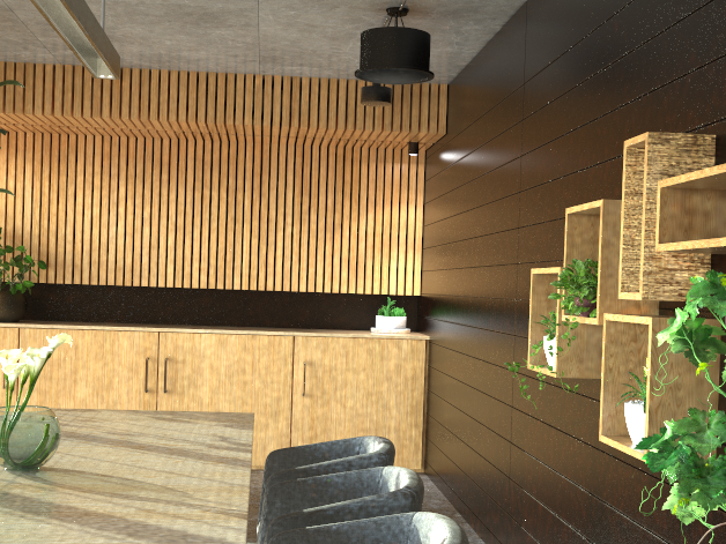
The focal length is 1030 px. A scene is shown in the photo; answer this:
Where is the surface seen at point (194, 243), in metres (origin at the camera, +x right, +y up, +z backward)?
(-1.62, 0.28, -9.87)

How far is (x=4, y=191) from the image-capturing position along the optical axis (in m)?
7.20

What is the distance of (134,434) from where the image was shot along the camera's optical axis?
5.06 metres

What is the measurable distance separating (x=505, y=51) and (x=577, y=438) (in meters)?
2.94

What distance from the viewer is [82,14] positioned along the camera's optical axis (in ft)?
15.9

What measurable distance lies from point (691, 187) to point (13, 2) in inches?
197

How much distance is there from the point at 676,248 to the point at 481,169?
4.24 meters

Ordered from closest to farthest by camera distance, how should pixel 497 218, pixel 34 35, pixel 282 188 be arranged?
pixel 497 218
pixel 34 35
pixel 282 188

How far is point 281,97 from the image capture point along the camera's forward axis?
942cm

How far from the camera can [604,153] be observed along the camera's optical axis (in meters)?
4.77

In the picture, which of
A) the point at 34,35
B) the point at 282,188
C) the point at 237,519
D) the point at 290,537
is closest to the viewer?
the point at 237,519

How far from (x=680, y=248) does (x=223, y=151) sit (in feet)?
23.4

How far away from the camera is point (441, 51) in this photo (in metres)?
7.76

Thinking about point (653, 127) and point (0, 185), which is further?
point (0, 185)

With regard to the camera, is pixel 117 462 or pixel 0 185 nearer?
pixel 117 462

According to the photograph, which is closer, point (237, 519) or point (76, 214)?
point (237, 519)

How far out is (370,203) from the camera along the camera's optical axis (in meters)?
10.0

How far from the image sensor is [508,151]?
262 inches

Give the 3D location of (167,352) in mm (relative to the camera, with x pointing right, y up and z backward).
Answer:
(-1774, -733, -9241)

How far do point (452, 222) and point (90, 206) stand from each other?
141 inches

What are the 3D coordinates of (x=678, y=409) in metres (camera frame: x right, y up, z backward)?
(1.06, -0.47, -3.46)

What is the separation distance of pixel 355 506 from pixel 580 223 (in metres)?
1.60

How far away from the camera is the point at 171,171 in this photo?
9862 mm
